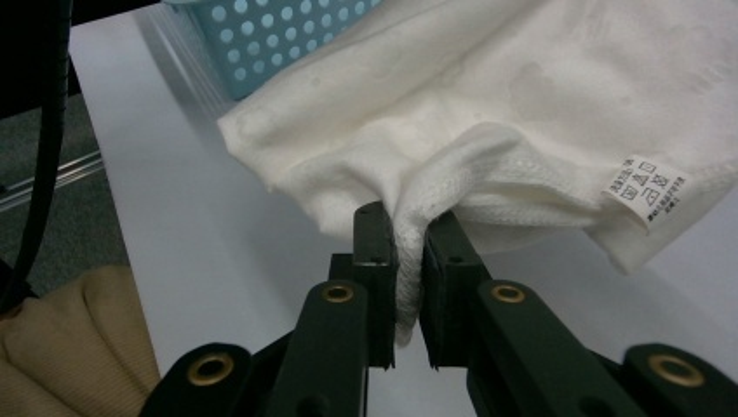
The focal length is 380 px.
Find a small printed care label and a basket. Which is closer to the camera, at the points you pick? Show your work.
Small printed care label: pixel (651, 186), depth ≈ 10.0 cm
Basket: pixel (256, 33), depth ≈ 26.1 cm
Depths: 10.0 < 26.1
Closer: small printed care label
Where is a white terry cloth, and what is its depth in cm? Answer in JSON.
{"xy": [477, 106], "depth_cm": 12.0}
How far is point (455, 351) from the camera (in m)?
0.078
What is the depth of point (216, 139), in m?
0.272
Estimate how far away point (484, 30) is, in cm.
11.7
